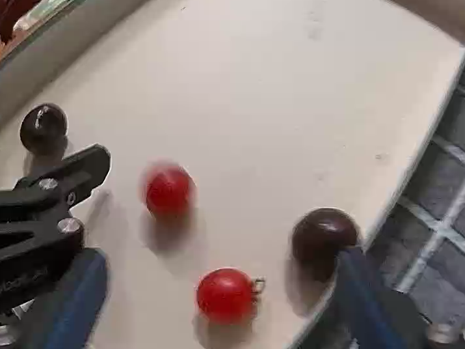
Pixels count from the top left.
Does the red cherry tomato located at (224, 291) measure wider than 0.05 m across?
No.
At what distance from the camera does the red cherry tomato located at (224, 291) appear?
About 0.140 m.
